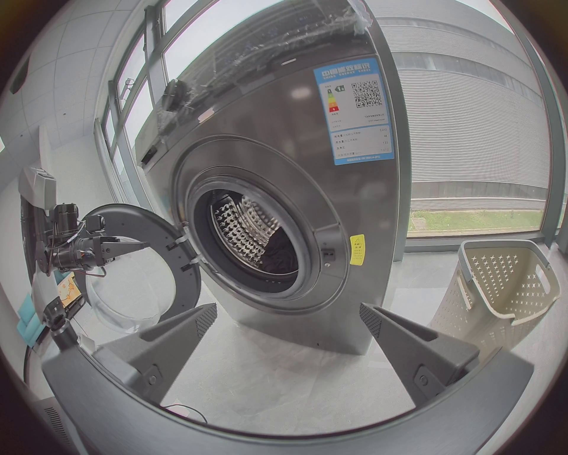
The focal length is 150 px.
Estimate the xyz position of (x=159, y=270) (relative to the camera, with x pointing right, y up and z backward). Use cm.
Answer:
(-35.5, -12.0, -35.2)

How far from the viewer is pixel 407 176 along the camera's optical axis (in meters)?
0.510

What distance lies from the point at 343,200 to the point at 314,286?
186mm

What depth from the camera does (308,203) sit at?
208 mm

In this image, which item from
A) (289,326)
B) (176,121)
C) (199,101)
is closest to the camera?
(199,101)

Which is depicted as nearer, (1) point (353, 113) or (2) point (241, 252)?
(1) point (353, 113)

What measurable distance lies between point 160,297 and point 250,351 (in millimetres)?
404

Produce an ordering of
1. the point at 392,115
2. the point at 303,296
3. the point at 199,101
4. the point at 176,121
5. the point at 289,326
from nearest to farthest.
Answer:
the point at 392,115 < the point at 199,101 < the point at 176,121 < the point at 303,296 < the point at 289,326

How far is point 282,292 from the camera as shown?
0.356 meters

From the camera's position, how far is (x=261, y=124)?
0.168 m

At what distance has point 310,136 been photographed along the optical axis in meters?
0.155

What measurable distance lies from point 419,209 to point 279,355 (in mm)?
939

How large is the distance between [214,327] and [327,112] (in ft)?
2.927

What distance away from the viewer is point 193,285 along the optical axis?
0.414 m

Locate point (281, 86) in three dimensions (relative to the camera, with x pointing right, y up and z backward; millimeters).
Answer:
(-4, 157, -133)

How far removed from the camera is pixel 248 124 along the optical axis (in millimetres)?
173

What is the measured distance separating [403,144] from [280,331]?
2.766ft

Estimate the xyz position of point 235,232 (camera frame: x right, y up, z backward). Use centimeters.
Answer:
(-16.0, -1.6, -48.8)

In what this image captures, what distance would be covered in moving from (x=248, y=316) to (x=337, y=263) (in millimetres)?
459

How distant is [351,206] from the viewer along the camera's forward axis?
181mm

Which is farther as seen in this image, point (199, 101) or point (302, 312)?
point (302, 312)

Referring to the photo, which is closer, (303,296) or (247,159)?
(247,159)

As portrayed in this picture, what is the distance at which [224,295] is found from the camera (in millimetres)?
511
